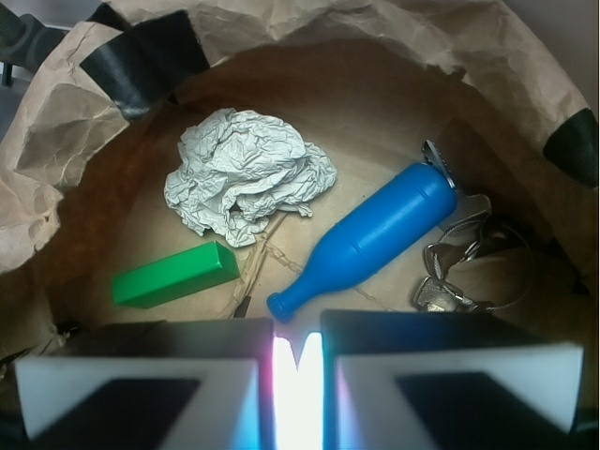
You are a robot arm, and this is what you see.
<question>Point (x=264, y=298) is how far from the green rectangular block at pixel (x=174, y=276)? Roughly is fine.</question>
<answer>Roughly 5 centimetres.</answer>
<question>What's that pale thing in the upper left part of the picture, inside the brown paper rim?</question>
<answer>A crumpled piece of paper</answer>
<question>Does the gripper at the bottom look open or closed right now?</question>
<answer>It looks nearly closed, with only a narrow gap between the jaws.</answer>
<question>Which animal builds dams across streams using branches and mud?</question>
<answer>The beaver</answer>
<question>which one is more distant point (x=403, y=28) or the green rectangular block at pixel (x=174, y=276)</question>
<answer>The green rectangular block at pixel (x=174, y=276) is farther.</answer>
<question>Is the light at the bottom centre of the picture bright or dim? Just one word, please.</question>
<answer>Bright</answer>
